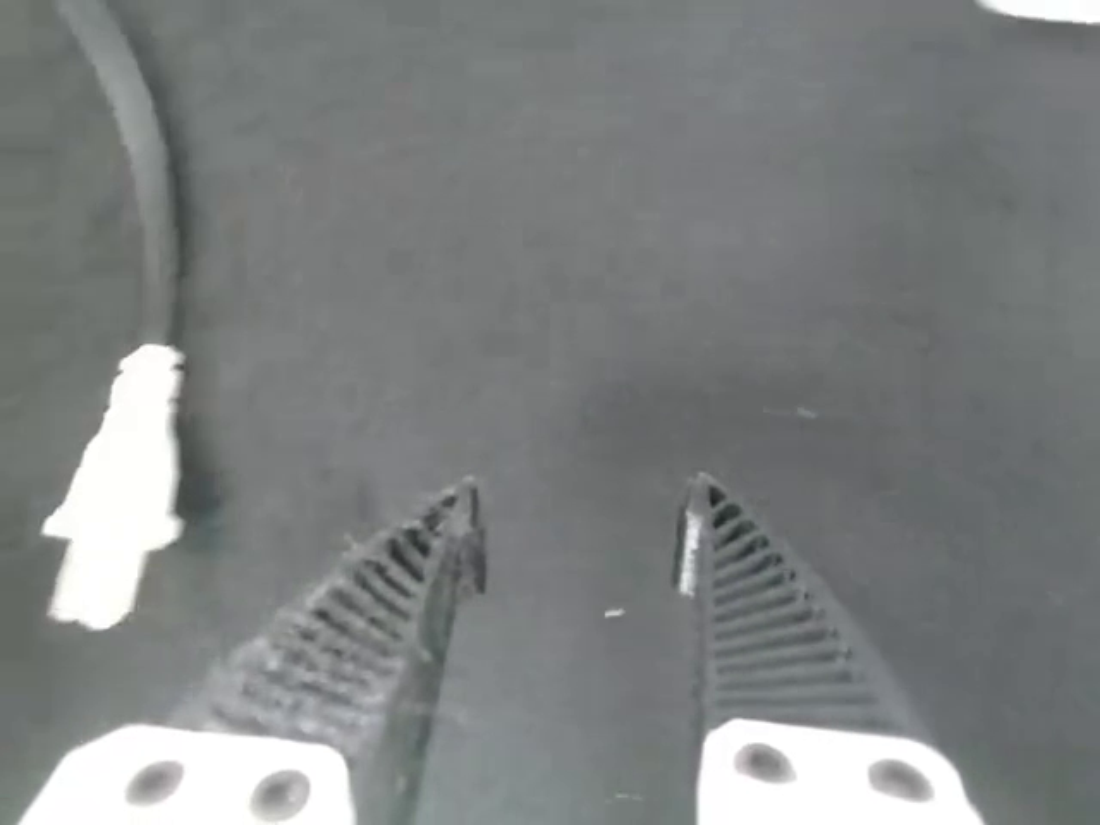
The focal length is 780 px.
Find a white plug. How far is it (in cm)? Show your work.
Pixel: (116, 514)
Endpoints: (68, 621), (179, 385)
Apparent size = sqrt((179 - 68)^2 + (621 - 385)^2) = 261 px
Physical size ≈ 4.7 cm
Distance from the camera = focal length * physical size / apparent size = 780 * 4.7 / 261 = 14.0 cm
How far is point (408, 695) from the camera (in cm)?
9.3
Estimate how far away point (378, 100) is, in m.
0.160
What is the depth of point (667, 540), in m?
0.159
